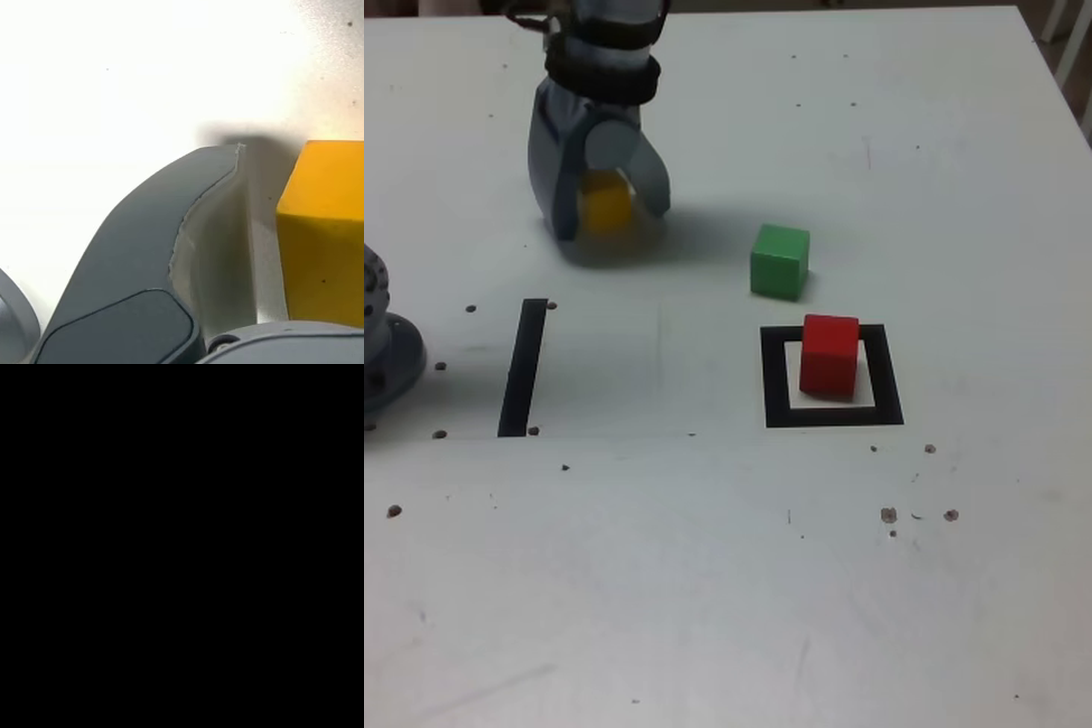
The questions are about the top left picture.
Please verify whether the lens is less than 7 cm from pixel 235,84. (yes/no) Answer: no
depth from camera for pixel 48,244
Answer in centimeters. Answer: Pixel 48,244 appears at a camera distance of 22.4 cm.
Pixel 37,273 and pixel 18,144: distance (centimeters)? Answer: Taking depth into account, pixel 37,273 and pixel 18,144 are 8.1 cm apart.
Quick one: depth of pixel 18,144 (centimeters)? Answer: The distance from the camera to pixel 18,144 is 19.3 cm.
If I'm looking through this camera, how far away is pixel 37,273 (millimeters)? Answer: Pixel 37,273 has a depth from the camera of 242 mm.
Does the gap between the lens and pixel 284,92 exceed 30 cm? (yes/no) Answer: no
